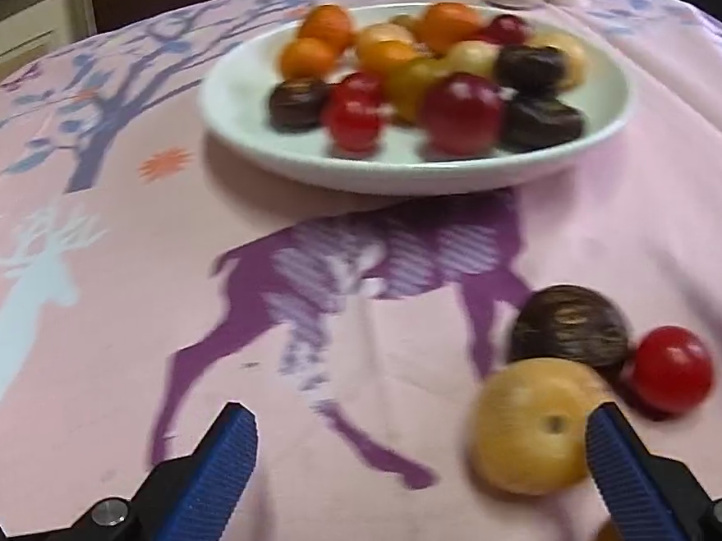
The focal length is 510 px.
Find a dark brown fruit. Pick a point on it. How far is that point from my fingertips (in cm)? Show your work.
Where the fingertips would meet: at (418, 412), depth ≈ 13.1 cm
Dark brown fruit: at (567, 325), depth ≈ 15.8 cm
Ahead = object depth - fingertip depth = 15.8 - 13.1 = 2.7 cm
Right of the fingertips ≈ 4.8 cm
Down from the fingertips ≈ -2.0 cm
Total distance = √(ahead² + right² + down²) = √(2.7² + 4.8² + (-2.0)²) = 5.9 cm
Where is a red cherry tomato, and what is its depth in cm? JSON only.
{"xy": [672, 370], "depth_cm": 14.5}
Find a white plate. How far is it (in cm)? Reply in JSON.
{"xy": [247, 110], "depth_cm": 27.9}
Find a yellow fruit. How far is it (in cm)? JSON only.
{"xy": [531, 426], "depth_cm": 12.6}
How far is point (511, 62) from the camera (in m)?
0.244
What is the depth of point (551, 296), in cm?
16.8
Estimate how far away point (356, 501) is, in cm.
14.0
